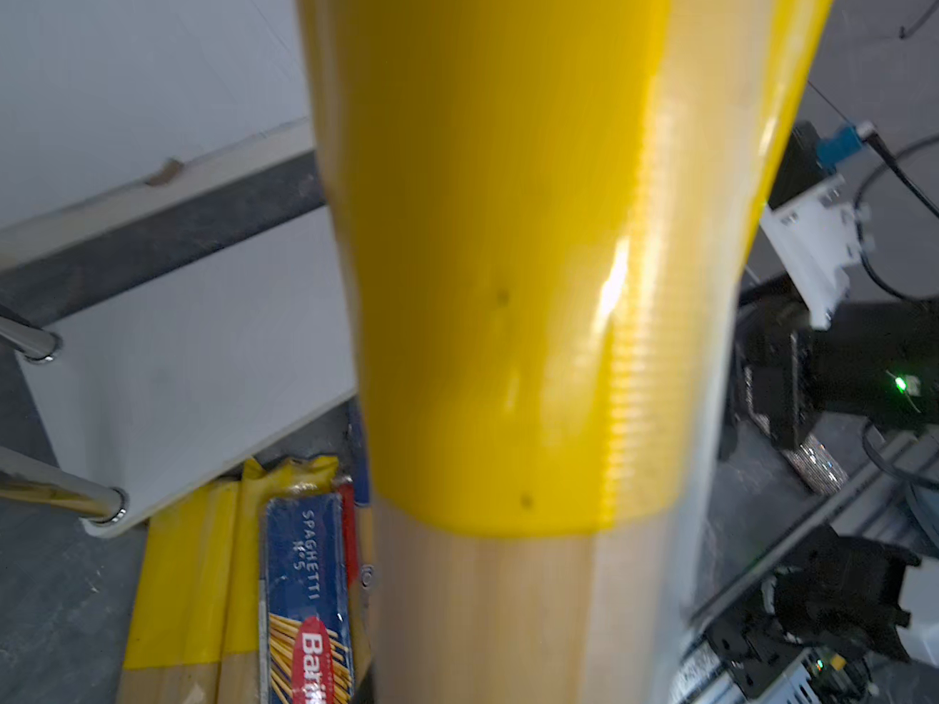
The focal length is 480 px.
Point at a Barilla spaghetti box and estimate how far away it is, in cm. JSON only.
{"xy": [303, 637], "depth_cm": 38.8}
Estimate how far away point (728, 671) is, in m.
0.48
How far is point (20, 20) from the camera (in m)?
0.22
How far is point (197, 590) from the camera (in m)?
0.41
